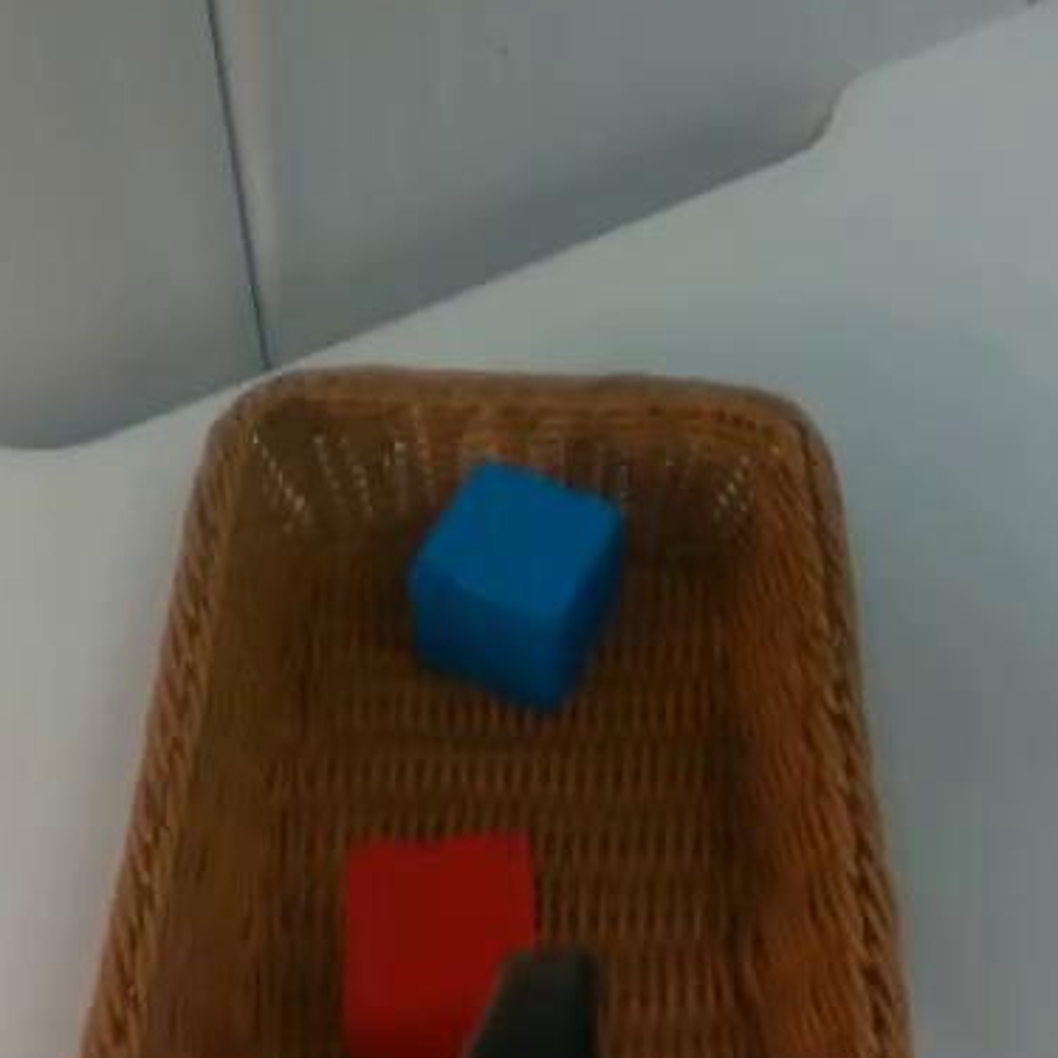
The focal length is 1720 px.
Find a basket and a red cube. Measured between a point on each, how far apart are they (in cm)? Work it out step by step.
Basket: at (167, 813), depth ≈ 45.2 cm
Red cube: at (438, 952), depth ≈ 43.0 cm
Offset across the image ≈ 7.9 cm
Depth offset = 45.2 - 43.0 = 2.2 cm
Straight-line distance = √(offset across the image² + depth offset²) = √(7.9² + 2.2²) = 8.2 cm
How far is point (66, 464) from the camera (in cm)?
61.5
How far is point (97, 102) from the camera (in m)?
0.561
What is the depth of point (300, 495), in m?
0.561
